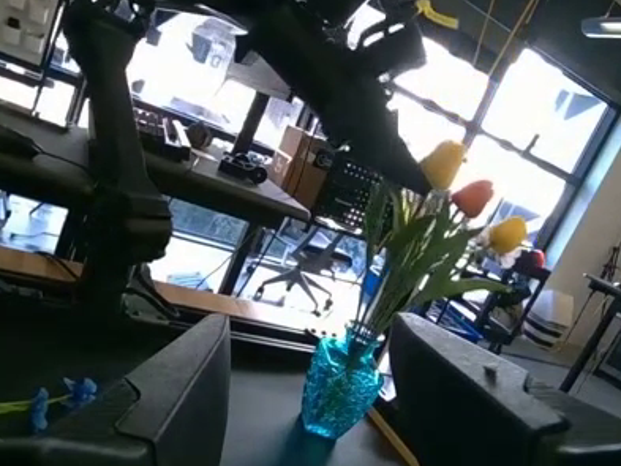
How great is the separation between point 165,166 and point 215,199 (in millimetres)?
127

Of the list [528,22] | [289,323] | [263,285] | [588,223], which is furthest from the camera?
[588,223]

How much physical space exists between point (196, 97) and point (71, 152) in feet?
7.158

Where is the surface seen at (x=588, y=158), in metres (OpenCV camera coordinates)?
(2.669, -0.713, 5.182)

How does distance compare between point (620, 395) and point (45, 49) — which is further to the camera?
point (620, 395)

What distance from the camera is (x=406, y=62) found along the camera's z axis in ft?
1.464

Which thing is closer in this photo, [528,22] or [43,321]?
[43,321]

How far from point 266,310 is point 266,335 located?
7.6cm

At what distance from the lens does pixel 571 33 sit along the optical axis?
437.4 centimetres

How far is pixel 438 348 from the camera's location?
86 millimetres

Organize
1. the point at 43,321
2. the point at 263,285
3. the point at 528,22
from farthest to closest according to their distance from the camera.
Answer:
1. the point at 528,22
2. the point at 263,285
3. the point at 43,321

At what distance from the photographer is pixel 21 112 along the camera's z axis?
3.863 ft

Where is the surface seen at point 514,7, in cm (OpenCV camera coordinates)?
(154.3, -172.1, 407.5)

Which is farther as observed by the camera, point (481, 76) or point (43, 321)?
point (481, 76)

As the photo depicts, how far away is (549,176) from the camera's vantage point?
502.8 centimetres

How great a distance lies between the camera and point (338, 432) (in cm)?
56.7

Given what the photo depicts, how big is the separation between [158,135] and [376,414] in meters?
0.626

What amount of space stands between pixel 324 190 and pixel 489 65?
2.468m

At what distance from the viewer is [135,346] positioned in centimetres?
58.1

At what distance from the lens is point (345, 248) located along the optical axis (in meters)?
3.653

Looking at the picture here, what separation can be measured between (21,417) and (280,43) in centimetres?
38.1

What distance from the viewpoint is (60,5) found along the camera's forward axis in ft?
8.528

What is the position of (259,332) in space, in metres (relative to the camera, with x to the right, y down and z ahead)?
(-0.076, 0.147, 0.751)
